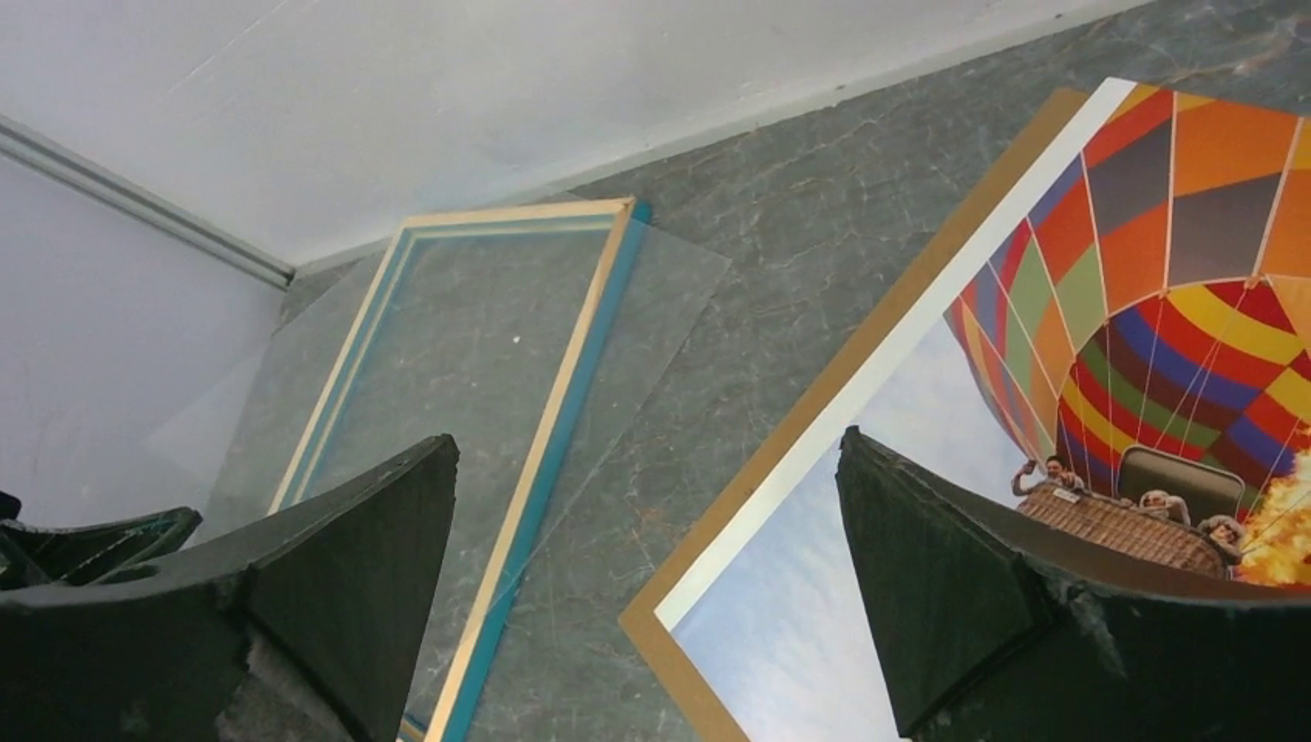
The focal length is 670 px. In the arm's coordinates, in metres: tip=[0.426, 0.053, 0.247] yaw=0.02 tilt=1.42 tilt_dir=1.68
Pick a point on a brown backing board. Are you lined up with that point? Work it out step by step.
Brown backing board: pixel (681, 679)
Going straight down, the gripper lands at: (904, 604)
Gap right in the image ≈ -0.127 m
Gap up in the image ≈ -0.027 m
Image right, in the arm's axes = (cos(yaw), sin(yaw)) = (cos(0.02), sin(0.02)) = (1.000, 0.020)
Image up, in the arm's axes = (-sin(yaw), cos(yaw)) = (-0.020, 1.000)
Move = gap right * image right + gap up * image up = -0.127 * (1.000, 0.020) + (-0.027) * (-0.020, 1.000) = (-0.126, -0.030) m
New position = tip + move = (0.426, 0.053) + (-0.126, -0.030) = (0.300, 0.023) m
Length of the move = sqrt((-0.126)^2 + (-0.030)^2) = 0.130 m
Lined up (within 0.02 m)? 0.130 >= 0.02, so no
